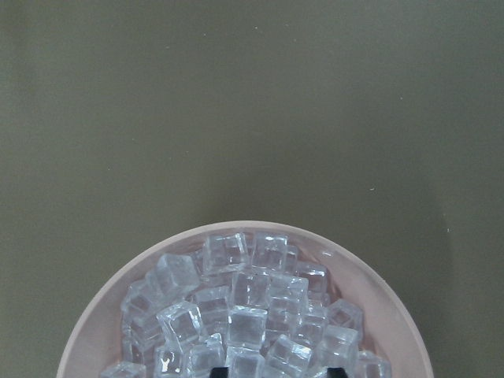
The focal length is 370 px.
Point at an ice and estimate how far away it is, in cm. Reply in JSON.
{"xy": [247, 322], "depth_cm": 22.8}
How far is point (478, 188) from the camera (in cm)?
30.0
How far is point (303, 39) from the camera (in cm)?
30.6
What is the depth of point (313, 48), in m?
0.306
